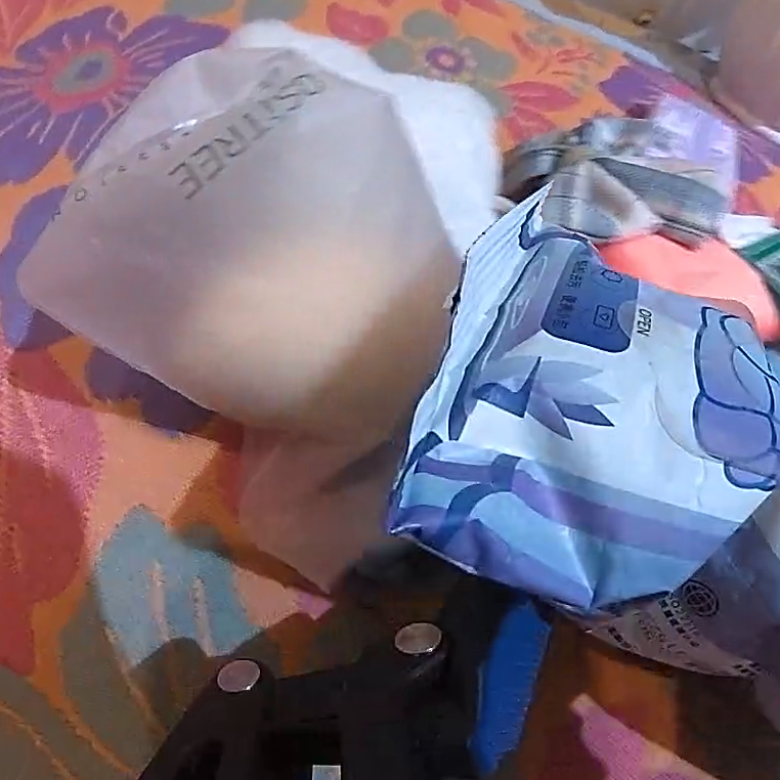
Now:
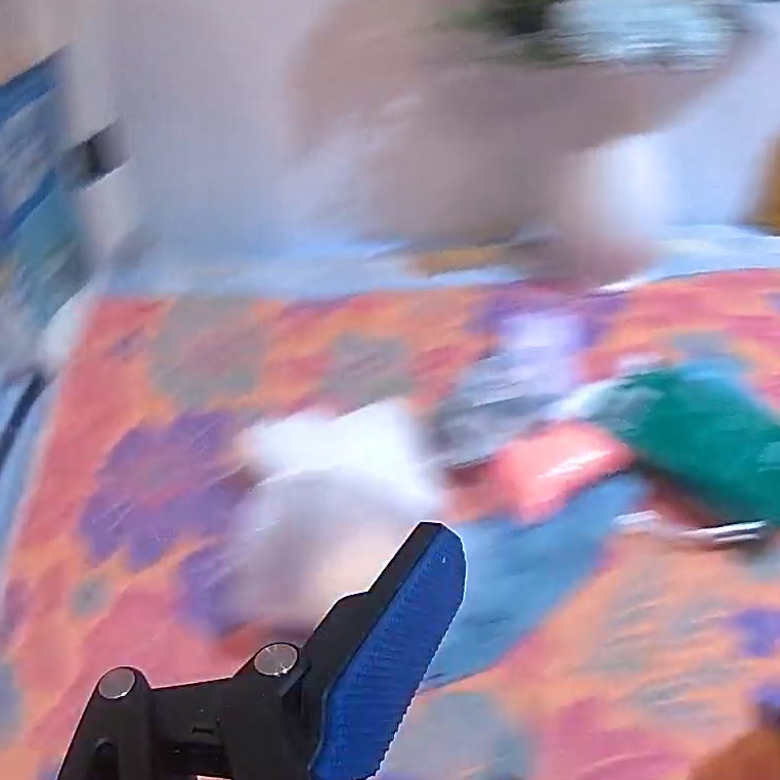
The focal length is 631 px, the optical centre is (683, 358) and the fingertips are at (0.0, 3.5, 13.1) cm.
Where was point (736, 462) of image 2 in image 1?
out of view
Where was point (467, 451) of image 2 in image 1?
[579, 215]
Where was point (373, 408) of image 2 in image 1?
[451, 87]
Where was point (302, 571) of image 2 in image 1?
[206, 261]
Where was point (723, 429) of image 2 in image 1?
out of view
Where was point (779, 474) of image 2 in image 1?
out of view
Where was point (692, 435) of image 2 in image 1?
out of view
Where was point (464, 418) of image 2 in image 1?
[590, 166]
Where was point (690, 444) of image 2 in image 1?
out of view
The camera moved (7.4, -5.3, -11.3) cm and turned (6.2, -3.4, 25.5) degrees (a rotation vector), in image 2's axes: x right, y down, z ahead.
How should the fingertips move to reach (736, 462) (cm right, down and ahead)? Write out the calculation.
Same point in image 1: out of view, so can't triangulate
Estimated depth ≈ 31.3 cm
Right of the camera = (x - centre x) · depth / focal length = (736 - 683) · 31.3 / 631 = 2.6 cm
Down from the camera = (y - centre y) · depth / focal length = (462 - 358) · 31.3 / 631 = 5.2 cm
Offset = (right, down, depth) - fingertips = (2.6, 5.2, 31.3) - (0.0, 3.5, 13.1) = (2.6, 1.7, 18.2) cm
Between the fingers? no
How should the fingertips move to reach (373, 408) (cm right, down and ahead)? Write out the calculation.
Same point in image 1: (451, 87)
Lens distortion: too large to triangulate
Estimated depth ≈ 29.7 cm
Right of the camera ≈ -16.0 cm
Down from the camera ≈ 2.6 cm
Offset = (right, down, depth) - fingertips = (-16.0, 2.6, 29.7) - (0.0, 3.5, 13.1) = (-16.0, -0.9, 16.6) cm
Between the fingers? no
